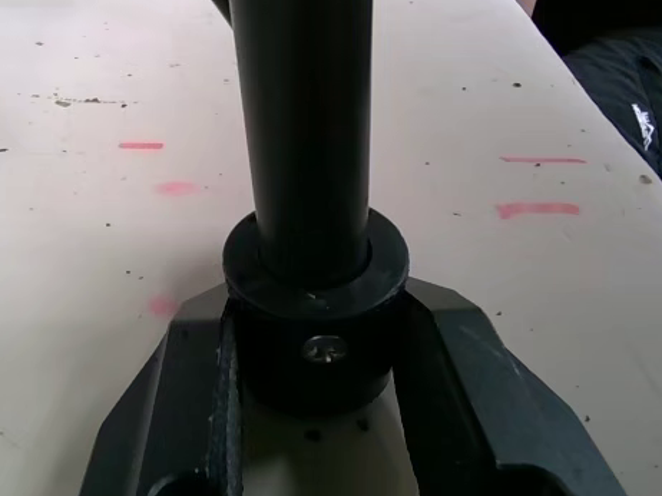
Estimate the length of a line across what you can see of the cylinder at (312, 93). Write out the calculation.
True size ≈ 1.5 cm
Endpoints: (242, 93), (368, 93)
Size in pixels = 368 - 242 = 126 px
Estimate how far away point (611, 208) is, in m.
0.137
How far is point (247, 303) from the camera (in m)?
0.081
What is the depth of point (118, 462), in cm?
6.2
